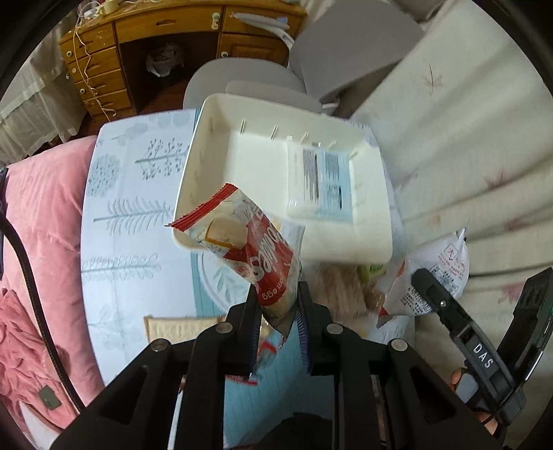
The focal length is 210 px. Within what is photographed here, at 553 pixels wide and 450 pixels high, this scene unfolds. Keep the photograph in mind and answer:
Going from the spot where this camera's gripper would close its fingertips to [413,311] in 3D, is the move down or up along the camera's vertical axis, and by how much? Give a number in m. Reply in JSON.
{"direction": "down", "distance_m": 0.034}

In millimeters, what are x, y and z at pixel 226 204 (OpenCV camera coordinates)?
(-23, -14, 97)

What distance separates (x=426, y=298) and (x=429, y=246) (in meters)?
0.04

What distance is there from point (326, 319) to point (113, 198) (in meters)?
0.37

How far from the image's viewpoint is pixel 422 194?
0.37 metres

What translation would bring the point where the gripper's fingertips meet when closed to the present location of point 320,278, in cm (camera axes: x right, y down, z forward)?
(6.8, 3.0, 18.0)

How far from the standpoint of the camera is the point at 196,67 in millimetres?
1033

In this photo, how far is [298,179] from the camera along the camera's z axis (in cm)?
35.1

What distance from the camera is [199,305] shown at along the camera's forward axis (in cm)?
29.3

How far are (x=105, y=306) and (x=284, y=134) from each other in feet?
1.43

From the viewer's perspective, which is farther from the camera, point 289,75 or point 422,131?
point 289,75

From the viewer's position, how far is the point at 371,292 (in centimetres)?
35.3

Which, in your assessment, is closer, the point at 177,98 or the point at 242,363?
the point at 242,363

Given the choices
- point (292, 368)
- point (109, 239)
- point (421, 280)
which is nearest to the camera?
point (421, 280)

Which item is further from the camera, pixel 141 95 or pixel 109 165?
pixel 141 95

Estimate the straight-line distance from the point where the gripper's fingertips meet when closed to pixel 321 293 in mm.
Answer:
188

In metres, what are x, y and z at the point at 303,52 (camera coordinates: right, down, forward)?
(0.103, -0.660, 0.559)

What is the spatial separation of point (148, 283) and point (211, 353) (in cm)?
27.7

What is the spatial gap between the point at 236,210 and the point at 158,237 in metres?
0.26

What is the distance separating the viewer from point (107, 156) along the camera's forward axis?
28.8cm

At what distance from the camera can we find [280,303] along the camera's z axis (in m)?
0.10

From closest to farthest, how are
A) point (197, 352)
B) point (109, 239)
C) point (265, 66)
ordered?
point (197, 352)
point (109, 239)
point (265, 66)

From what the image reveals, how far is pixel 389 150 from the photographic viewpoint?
46.6cm

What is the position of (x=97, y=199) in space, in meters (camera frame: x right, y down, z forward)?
(-0.310, -0.062, 0.272)

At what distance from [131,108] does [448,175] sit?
1.45 m

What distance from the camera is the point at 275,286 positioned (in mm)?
100

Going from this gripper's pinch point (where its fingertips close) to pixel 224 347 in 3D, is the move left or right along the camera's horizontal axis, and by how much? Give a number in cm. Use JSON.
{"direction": "left", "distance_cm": 1.8}
